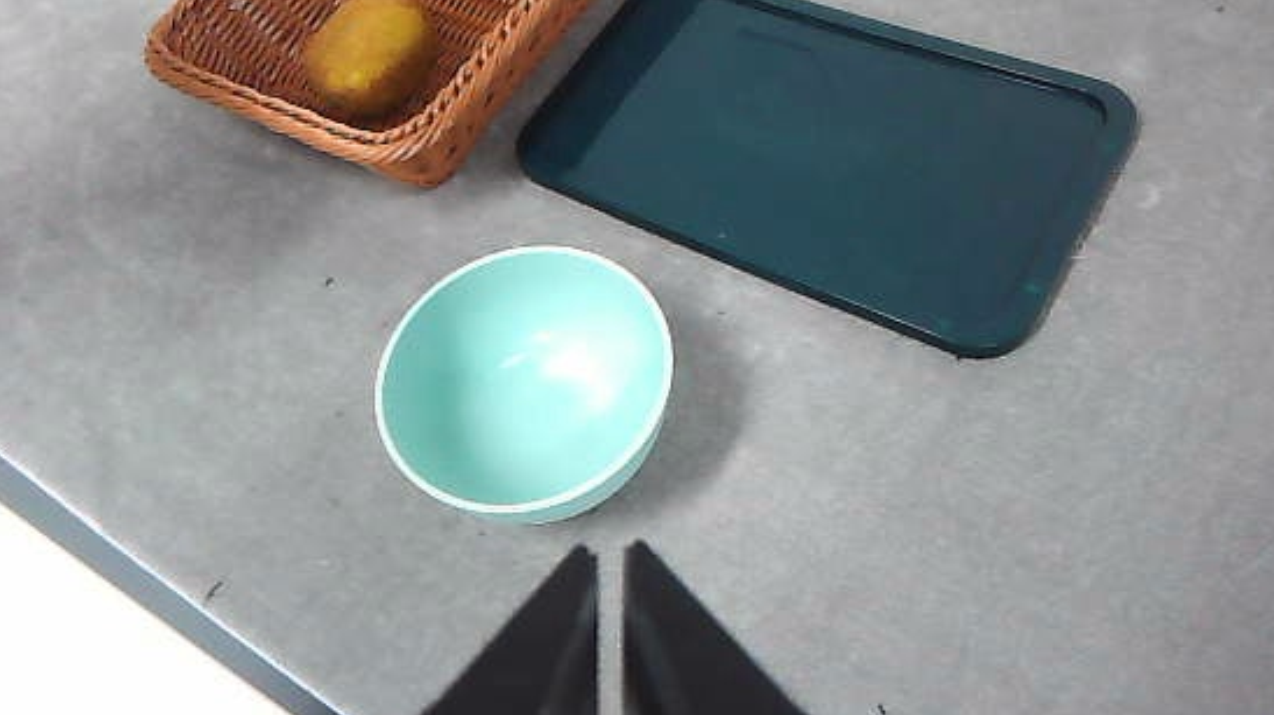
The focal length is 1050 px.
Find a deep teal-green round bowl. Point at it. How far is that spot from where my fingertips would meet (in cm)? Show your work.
Where the fingertips would meet: pixel (614, 580), depth ~ 12.3 cm
Deep teal-green round bowl: pixel (525, 378), depth ~ 46.0 cm
Ahead = object depth - fingertip depth = 46.0 - 12.3 = 33.7 cm
Right of the fingertips ~ -3.6 cm
Down from the fingertips ~ -0.7 cm
Straight-line distance = sqrt(ahead**2 + right**2 + down**2) = sqrt(33.7**2 + (-3.6)**2 + (-0.7)**2) = 33.9 cm
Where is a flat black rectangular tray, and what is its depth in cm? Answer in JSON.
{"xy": [832, 154], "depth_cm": 50.4}
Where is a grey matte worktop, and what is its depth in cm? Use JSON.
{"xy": [1147, 539], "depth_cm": 39.0}
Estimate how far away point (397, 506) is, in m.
0.452
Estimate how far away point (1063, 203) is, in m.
0.466
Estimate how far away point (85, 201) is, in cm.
57.9
